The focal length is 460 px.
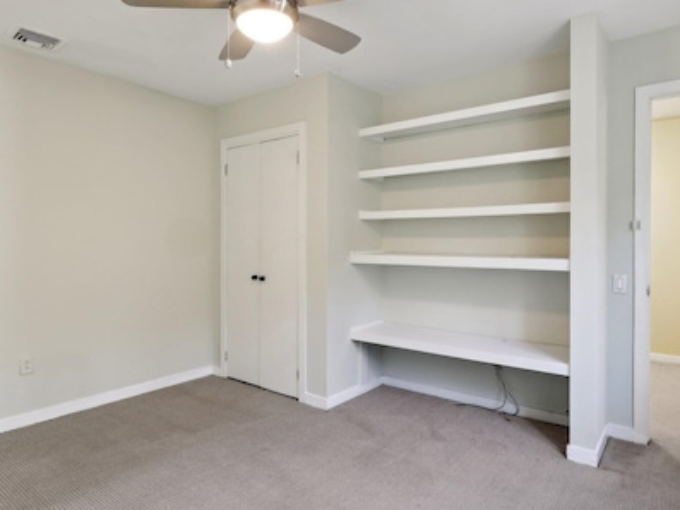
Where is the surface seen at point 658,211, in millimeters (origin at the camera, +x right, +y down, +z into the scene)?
(3316, -463, 4851)

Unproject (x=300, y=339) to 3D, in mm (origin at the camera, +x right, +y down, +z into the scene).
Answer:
(-315, 660, 3597)

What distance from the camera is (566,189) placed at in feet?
10.4

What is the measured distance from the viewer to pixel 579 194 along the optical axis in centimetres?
262

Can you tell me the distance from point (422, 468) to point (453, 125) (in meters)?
2.42

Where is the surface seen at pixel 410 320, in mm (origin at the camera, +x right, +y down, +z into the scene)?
(583, 548, 3872)

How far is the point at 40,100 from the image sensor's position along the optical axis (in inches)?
122

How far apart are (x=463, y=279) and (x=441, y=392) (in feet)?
3.08

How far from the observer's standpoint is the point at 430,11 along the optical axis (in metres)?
2.50

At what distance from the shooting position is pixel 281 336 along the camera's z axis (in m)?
3.74

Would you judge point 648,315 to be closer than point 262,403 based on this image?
Yes

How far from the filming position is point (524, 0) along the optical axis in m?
2.42

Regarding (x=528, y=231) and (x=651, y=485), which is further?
(x=528, y=231)

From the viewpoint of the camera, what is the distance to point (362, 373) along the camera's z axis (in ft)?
12.5

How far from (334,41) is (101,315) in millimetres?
2702

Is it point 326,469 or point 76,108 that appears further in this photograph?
point 76,108

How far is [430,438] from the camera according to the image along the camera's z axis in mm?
2961

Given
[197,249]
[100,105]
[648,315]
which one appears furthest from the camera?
[197,249]

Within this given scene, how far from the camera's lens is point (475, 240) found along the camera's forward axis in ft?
11.7

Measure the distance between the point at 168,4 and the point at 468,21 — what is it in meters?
1.71

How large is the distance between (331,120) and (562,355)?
7.43 ft

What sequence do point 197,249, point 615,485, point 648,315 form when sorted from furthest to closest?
1. point 197,249
2. point 648,315
3. point 615,485

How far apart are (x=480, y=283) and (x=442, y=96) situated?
1.52m
